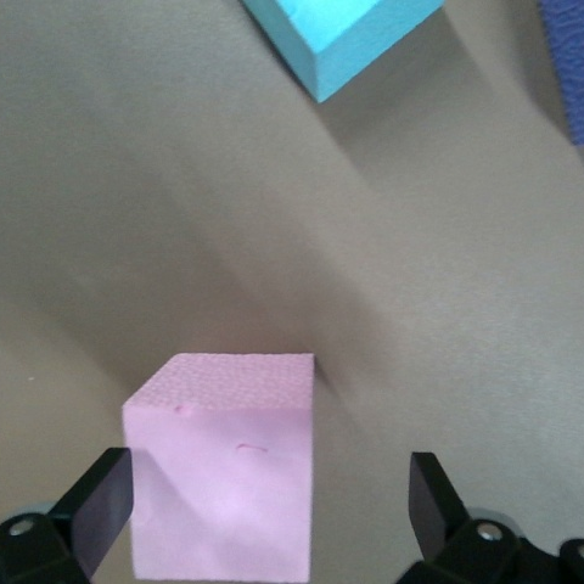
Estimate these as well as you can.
Relative to the claw's center line in the wrist camera, how far up or down is the pink block at x=218, y=426? Give it in centimeters. Reply in plain English. I'd say 2.4 centimetres up.
Relative to the claw's center line in the wrist camera, how far up or down is the light blue block at x=329, y=39? Give it in centimeters. Reply in plain English. I'd say 13.4 centimetres up.
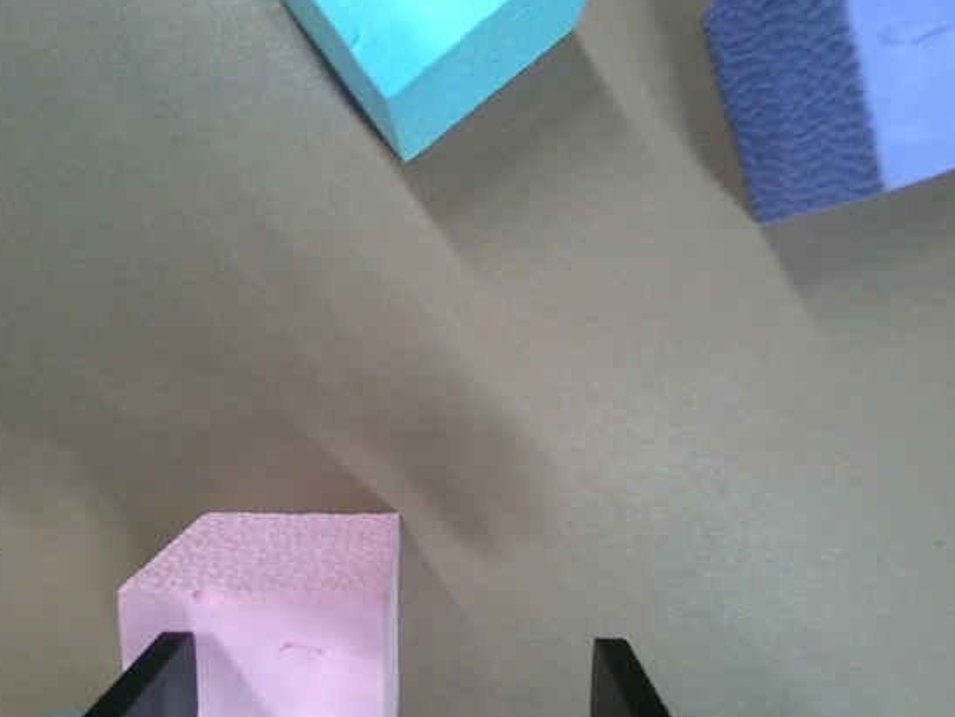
Relative to the claw's center line in the wrist camera, how far up or down is the pink block at x=283, y=596? Give it in centimeters. Reply in plain English. I'd say 2.5 centimetres up.
Relative to the claw's center line in the wrist camera, how far up or down is the light blue block at x=419, y=58? Give it in centimeters. Reply in plain English. I'd say 13.3 centimetres up.
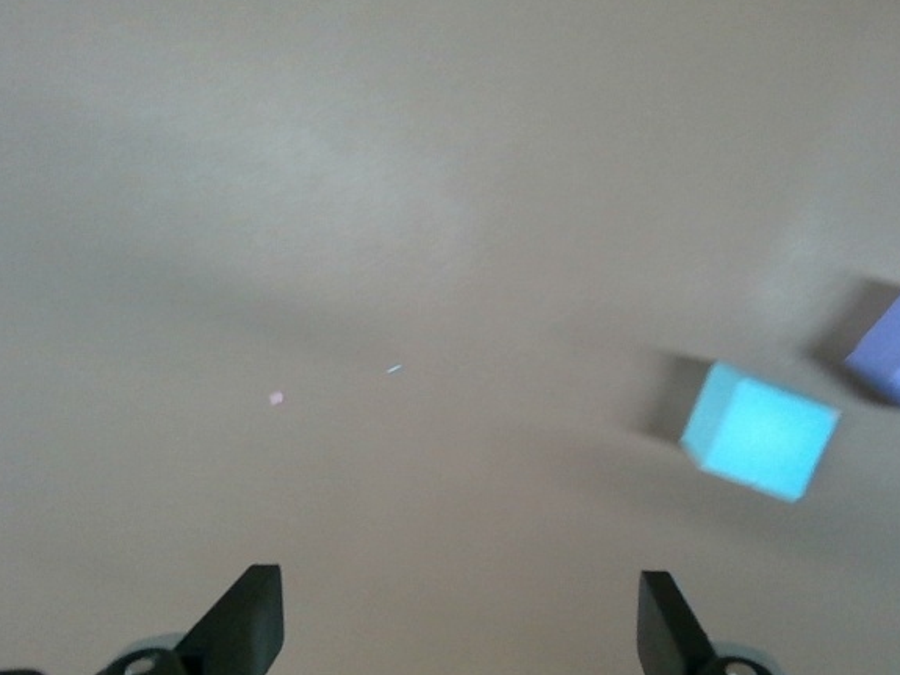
Relative to the claw's center line in the wrist camera, how far up or down is the light blue block at x=753, y=434? Give it in centimeters. Reply in plain English. I'd say 0.8 centimetres up.
